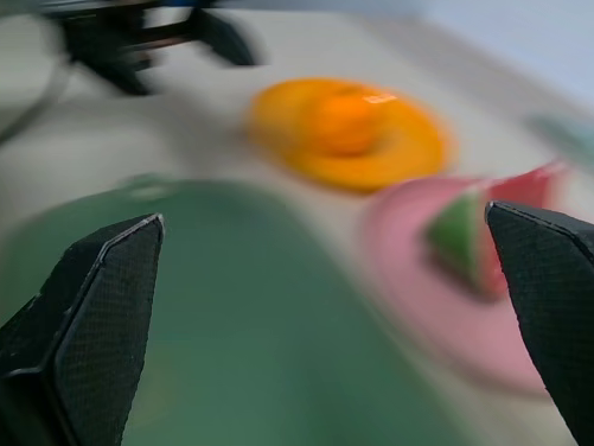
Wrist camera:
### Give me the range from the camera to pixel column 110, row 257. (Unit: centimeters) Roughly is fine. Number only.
7

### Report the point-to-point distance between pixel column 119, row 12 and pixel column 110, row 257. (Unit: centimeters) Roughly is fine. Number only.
25

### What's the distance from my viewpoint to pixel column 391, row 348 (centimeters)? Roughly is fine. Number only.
29

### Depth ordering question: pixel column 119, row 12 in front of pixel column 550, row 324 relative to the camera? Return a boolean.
false

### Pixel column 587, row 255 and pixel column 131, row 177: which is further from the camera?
pixel column 131, row 177

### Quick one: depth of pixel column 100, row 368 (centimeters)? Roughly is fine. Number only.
7

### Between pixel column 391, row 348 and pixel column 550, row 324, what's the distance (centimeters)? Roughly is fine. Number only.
22

